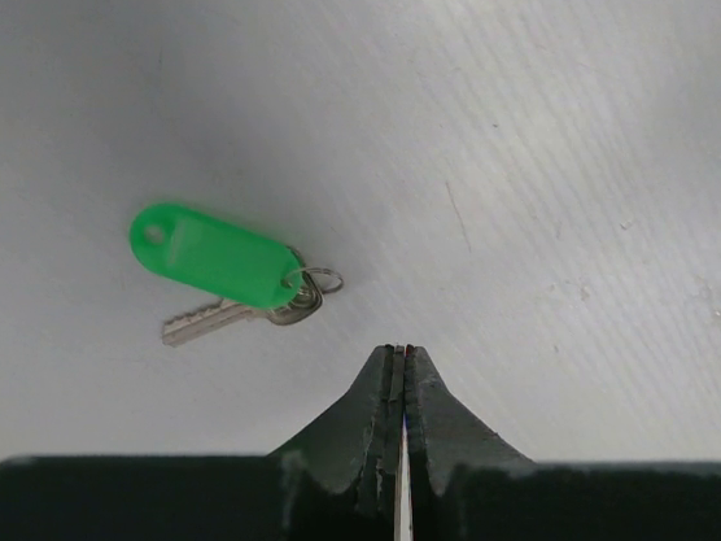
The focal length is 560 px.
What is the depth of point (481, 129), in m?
0.151
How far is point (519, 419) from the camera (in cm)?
21.5
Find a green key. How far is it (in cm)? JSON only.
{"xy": [199, 251], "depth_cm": 15.7}
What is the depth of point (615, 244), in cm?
17.4
